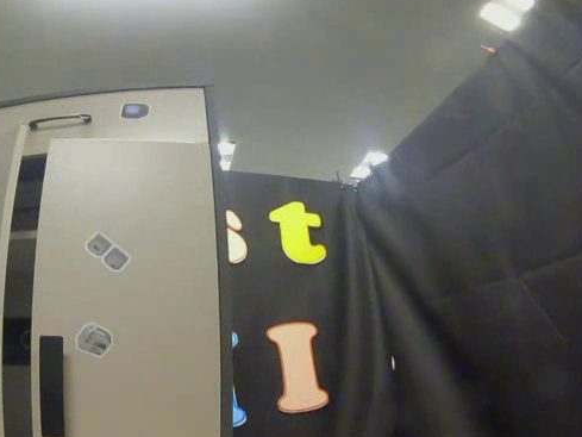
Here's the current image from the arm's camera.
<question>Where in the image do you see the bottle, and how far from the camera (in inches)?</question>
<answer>I don't see a bottle.</answer>
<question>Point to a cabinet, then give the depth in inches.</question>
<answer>column 68, row 335, 13.6 inches</answer>
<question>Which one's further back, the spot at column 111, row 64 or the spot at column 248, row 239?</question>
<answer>the spot at column 111, row 64</answer>
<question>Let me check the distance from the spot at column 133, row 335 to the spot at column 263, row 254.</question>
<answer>approx. 31.4 inches</answer>
